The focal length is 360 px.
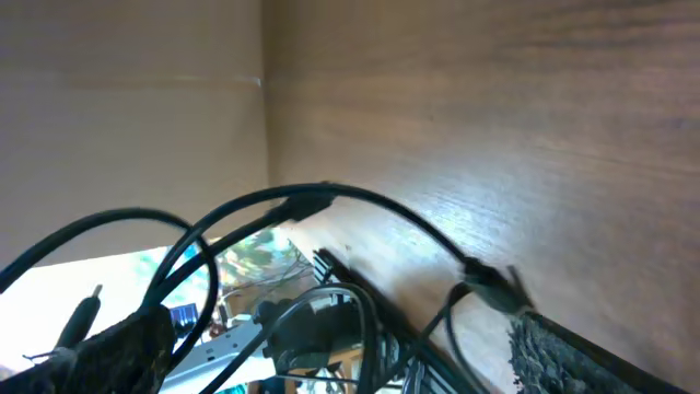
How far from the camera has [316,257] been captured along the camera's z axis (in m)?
0.673

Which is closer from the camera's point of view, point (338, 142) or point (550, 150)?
point (550, 150)

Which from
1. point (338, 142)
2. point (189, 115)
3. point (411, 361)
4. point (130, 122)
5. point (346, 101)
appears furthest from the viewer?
point (189, 115)

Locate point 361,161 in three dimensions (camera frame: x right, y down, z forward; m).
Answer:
(0.021, -0.051, 0.515)

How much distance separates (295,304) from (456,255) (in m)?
0.230

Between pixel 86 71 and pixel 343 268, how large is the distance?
2.193 ft

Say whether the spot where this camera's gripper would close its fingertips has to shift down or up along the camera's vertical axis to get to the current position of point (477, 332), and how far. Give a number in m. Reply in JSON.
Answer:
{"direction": "down", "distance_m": 0.100}

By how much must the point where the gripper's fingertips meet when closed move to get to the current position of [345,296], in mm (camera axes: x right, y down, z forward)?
(-3, 119, 458)

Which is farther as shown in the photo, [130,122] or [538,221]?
[130,122]

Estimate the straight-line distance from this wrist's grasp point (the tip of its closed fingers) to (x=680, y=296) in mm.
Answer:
222

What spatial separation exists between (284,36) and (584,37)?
0.624 m

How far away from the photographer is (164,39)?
78.2 cm

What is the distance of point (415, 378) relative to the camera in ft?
1.383

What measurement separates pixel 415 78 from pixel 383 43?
0.078 meters

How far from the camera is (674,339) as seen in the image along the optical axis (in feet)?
0.683

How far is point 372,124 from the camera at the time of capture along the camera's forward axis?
1.566 feet

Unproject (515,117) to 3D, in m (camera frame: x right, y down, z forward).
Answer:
(0.135, -0.063, 0.283)

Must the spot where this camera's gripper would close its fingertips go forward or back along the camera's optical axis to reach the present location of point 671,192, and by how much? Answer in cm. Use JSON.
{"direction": "forward", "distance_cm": 10.6}

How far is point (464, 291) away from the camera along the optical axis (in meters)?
0.361

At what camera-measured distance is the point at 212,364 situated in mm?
418

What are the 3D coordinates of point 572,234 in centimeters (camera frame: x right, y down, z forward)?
(16.3, 2.7, 25.4)

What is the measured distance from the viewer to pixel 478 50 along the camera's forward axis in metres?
0.306

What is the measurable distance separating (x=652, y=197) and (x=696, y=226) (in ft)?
0.080

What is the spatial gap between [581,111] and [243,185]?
0.841m

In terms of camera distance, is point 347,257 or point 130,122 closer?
point 347,257

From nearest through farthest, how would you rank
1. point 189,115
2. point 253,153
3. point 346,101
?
point 346,101 → point 189,115 → point 253,153

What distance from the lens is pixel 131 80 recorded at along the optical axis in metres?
0.773
